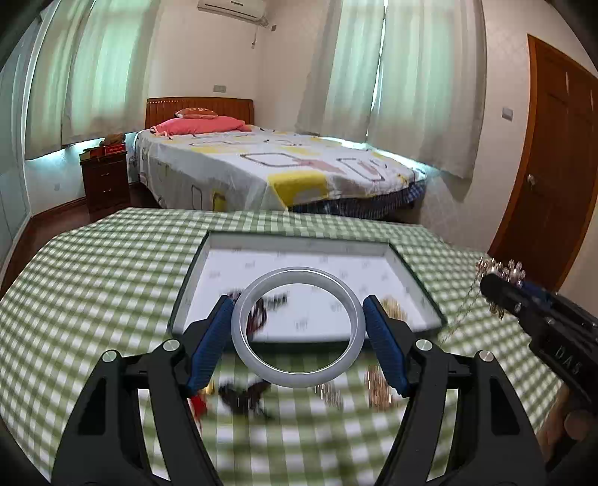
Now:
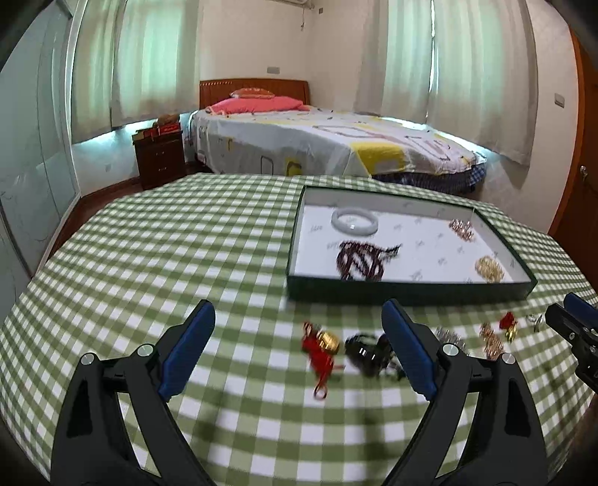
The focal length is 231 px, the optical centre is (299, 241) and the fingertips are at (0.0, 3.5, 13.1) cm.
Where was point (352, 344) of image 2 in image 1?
[224, 391]
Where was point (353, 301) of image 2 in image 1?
[231, 351]
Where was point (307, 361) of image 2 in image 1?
[188, 402]
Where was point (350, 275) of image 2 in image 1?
[231, 327]
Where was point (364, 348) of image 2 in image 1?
[233, 394]
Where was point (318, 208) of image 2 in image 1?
[221, 252]
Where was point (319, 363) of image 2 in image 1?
[195, 405]
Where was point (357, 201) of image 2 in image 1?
[260, 244]
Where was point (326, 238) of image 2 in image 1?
[222, 285]
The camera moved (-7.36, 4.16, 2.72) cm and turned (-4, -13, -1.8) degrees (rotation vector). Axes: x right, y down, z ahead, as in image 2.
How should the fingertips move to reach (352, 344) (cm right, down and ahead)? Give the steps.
In image 1: (224, 391)
Lens distortion: too large to triangulate
Estimated depth ≈ 16.4 cm
Right of the camera ≈ 4.1 cm
Down from the camera ≈ 8.1 cm
From the fingertips = (right, down, depth) - fingertips = (4.1, 8.1, 16.4) - (0.0, 3.5, 13.1) = (4.1, 4.6, 3.3) cm
Between the fingers? no
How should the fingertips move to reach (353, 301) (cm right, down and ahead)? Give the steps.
In image 1: (231, 351)
Lens distortion: too large to triangulate
Estimated depth ≈ 20.3 cm
Right of the camera ≈ 5.0 cm
Down from the camera ≈ 5.5 cm
From the fingertips = (right, down, depth) - fingertips = (5.0, 5.5, 20.3) - (0.0, 3.5, 13.1) = (5.0, 2.0, 7.2) cm
Between the fingers? no
